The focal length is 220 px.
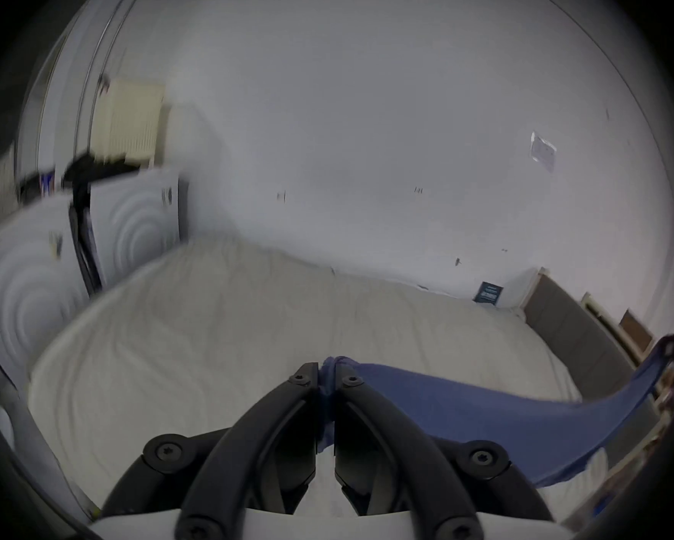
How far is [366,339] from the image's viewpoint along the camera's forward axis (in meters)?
0.662

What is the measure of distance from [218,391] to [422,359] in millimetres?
582

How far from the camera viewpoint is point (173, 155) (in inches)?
38.09

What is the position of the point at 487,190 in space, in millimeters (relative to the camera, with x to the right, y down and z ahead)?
(767, -402, 889)

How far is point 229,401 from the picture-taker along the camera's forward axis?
377 millimetres

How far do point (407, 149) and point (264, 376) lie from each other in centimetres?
103.1

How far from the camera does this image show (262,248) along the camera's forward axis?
1038 millimetres

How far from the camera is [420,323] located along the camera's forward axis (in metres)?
0.796

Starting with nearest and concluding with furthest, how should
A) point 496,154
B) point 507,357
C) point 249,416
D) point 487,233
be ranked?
point 249,416 → point 507,357 → point 496,154 → point 487,233

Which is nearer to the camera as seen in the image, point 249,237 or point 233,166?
point 233,166

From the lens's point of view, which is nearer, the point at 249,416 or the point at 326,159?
the point at 249,416

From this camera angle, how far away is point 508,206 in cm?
90.0

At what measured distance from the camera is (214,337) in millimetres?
508

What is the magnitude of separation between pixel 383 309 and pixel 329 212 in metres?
0.527

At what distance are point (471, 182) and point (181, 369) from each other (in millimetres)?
1321

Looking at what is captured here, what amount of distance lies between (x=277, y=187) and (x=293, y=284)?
0.518m

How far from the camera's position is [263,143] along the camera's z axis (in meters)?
0.924

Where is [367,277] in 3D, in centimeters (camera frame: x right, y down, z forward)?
(14.7, 3.5, 105.8)

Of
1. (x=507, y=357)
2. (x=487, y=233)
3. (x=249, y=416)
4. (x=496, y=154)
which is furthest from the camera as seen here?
(x=487, y=233)

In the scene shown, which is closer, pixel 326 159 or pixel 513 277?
pixel 326 159

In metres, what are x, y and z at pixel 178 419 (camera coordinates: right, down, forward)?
(-0.319, 0.305, 0.295)

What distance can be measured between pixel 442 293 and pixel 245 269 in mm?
995

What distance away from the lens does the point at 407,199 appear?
3.182 feet
